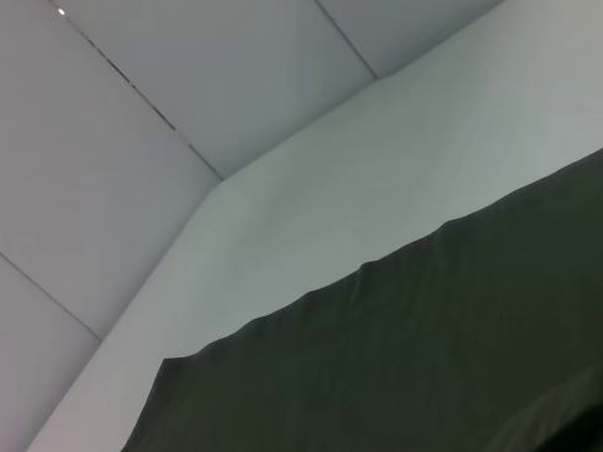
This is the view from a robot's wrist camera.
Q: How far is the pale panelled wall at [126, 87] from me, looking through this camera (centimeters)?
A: 119.0 centimeters
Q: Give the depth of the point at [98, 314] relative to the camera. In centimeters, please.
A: 104.3 centimeters
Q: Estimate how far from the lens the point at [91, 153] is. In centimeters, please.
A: 111.2 centimeters
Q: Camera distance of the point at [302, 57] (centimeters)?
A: 104.4 centimeters
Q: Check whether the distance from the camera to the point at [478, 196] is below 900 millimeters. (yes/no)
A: yes
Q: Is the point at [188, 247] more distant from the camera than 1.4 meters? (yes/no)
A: no
